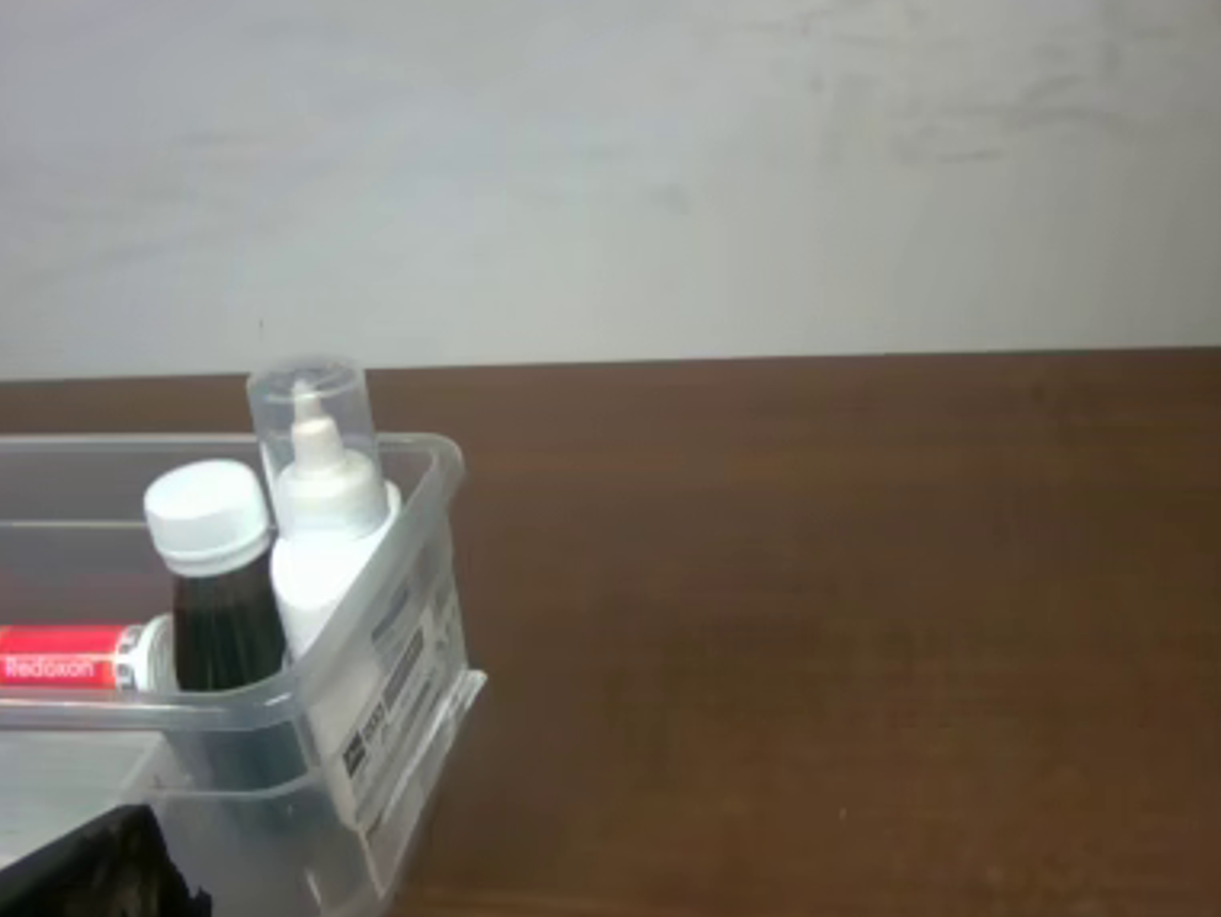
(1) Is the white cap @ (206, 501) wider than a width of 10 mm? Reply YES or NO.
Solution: YES
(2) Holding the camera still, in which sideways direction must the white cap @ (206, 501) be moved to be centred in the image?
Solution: right
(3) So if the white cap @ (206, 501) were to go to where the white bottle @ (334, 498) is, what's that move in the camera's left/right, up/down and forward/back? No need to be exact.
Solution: right 34 mm, then up 1 mm, then forward 1 mm
